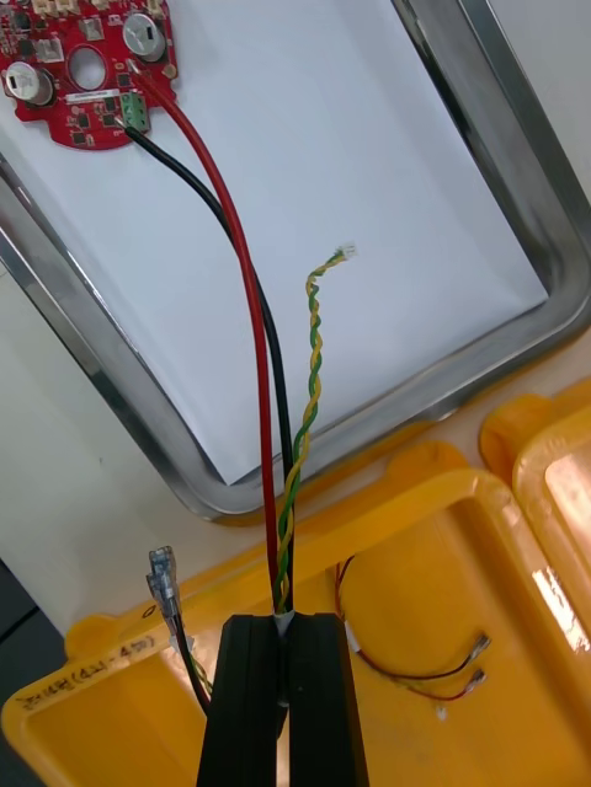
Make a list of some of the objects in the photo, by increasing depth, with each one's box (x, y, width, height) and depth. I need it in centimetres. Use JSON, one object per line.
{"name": "yellow plastic bin", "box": [480, 380, 111, 252], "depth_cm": 21.9}
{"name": "metal tray", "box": [0, 0, 591, 518], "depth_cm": 22.9}
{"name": "red circuit board", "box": [0, 0, 177, 150], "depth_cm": 23.8}
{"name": "white paper sheet", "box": [0, 0, 545, 482], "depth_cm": 25.2}
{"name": "yellow plastic bin", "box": [2, 444, 589, 343], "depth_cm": 30.4}

